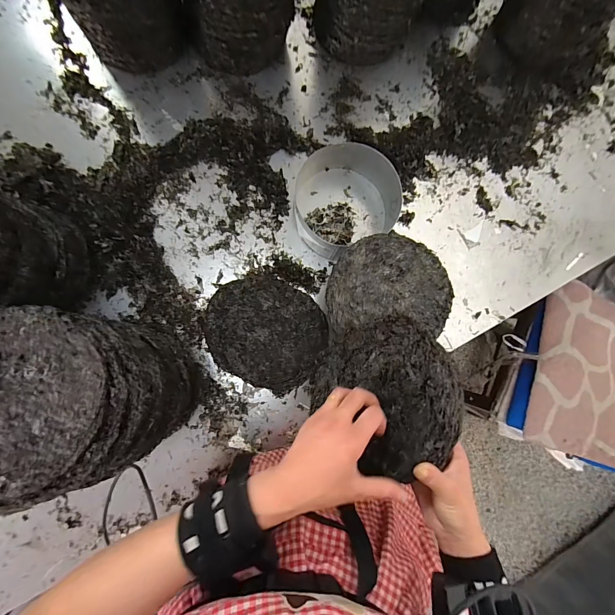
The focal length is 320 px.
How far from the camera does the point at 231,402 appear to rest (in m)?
0.60

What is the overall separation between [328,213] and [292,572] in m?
0.57

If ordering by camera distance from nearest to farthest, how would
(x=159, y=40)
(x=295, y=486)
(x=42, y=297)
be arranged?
1. (x=295, y=486)
2. (x=42, y=297)
3. (x=159, y=40)

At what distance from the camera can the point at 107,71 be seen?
0.65m

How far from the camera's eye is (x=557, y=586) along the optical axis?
3.874ft

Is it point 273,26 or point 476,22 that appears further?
point 476,22

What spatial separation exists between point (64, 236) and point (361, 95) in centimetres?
65.1

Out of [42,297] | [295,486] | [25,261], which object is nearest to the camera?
[295,486]

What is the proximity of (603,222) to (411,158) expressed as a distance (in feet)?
1.55

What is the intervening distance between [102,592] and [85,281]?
1.568 feet

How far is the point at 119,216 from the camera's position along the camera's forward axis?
601mm

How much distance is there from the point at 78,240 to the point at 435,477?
0.67 m

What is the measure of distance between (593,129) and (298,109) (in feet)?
2.28

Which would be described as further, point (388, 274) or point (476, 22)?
point (476, 22)

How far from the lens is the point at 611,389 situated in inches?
31.31

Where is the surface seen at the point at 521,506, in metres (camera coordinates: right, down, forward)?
(0.896, 0.832, 1.328)

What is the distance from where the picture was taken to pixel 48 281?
50.1cm

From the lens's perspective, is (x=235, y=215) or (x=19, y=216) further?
(x=235, y=215)

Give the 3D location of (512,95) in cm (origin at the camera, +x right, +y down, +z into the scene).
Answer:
(46.9, -48.6, 72.6)

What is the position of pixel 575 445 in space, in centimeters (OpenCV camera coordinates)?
(65.9, 34.0, 78.0)

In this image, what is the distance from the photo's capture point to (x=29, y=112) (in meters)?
0.62

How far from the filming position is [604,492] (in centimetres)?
135.4

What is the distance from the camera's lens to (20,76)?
0.62m
